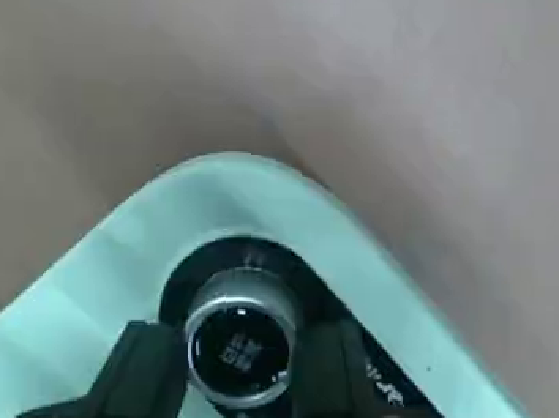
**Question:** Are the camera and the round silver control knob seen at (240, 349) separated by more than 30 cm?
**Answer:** No

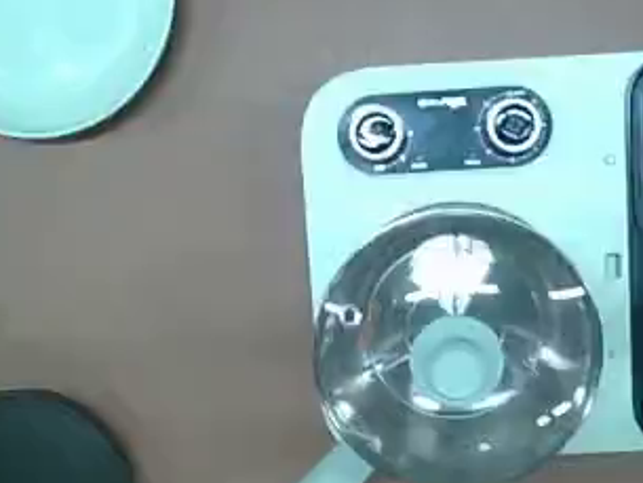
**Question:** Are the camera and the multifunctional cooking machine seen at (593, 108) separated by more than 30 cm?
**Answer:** Yes

